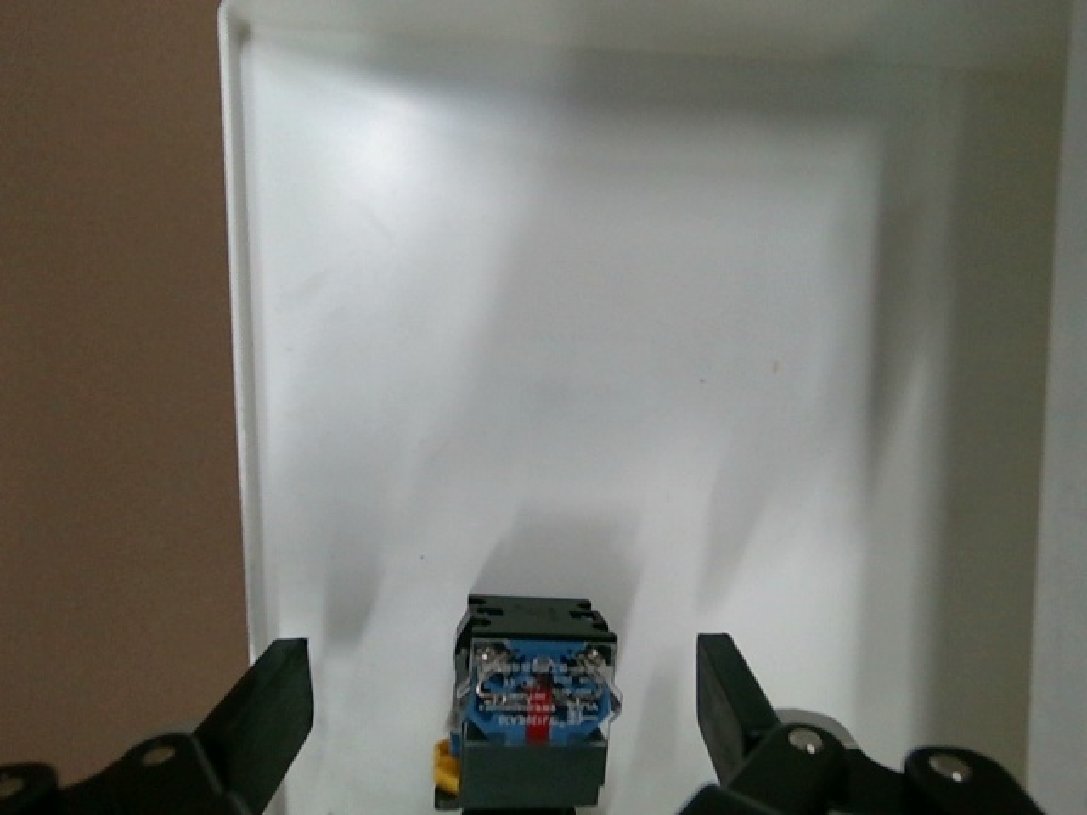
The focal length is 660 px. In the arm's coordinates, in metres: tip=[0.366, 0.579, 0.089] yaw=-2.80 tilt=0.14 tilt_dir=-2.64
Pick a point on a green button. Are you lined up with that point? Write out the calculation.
Green button: pixel (535, 700)
Going straight down, the gripper lands at: (504, 649)
Gap right in the image ≈ 0.005 m
Gap up in the image ≈ -0.003 m
Image right, in the arm's axes = (cos(yaw), sin(yaw)) = (cos(-2.80), sin(-2.80)) = (-0.942, -0.335)
Image up, in the arm's axes = (-sin(yaw), cos(yaw)) = (0.335, -0.942)
Move = gap right * image right + gap up * image up = 0.005 * (-0.942, -0.335) + (-0.003) * (0.335, -0.942) = (-0.006, 0.001) m
New position = tip + move = (0.366, 0.579) + (-0.006, 0.001) = (0.360, 0.580) m
Length of the move = sqrt((-0.006)^2 + 0.001^2) = 0.006 m
Lined up (within 0.02 m)? 0.006 < 0.02, so yes
